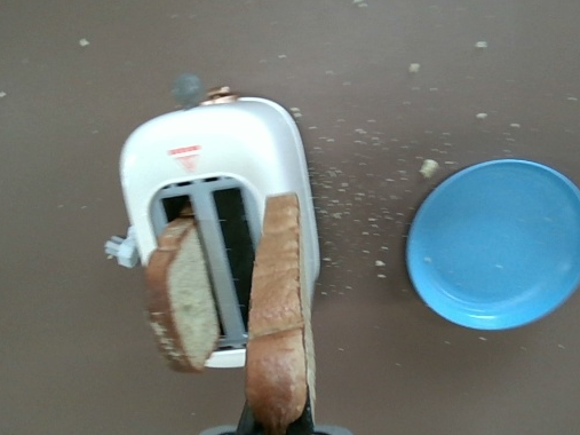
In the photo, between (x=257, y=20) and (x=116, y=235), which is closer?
(x=257, y=20)

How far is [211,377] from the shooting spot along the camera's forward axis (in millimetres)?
580

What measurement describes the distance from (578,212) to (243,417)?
460mm

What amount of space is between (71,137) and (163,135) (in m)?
0.23

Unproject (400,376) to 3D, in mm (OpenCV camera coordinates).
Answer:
(142, 203, 553)

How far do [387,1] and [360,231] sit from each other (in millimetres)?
237

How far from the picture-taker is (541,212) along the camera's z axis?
1.539 ft

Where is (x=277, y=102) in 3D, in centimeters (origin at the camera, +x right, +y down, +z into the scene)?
(-1.3, -12.0, 47.3)

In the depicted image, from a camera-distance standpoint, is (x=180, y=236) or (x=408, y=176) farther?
(x=408, y=176)

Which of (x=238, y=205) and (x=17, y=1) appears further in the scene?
(x=17, y=1)

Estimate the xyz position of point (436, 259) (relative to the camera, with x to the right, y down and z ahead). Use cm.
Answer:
(16.7, 4.8, 49.8)

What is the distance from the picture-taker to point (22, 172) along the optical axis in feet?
1.72

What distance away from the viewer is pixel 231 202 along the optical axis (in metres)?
0.36

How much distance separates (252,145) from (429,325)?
1.099 feet

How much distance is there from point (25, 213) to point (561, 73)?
0.61 m

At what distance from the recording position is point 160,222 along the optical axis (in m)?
0.36

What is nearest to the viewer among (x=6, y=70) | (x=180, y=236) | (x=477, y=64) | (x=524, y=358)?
(x=180, y=236)

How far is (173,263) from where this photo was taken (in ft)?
1.02

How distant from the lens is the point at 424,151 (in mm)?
473

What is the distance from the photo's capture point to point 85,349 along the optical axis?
23.05 inches

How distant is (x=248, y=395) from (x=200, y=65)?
0.41 metres

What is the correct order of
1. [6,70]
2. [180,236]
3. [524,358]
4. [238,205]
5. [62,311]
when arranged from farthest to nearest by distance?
[62,311]
[524,358]
[6,70]
[238,205]
[180,236]

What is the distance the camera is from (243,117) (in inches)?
13.21
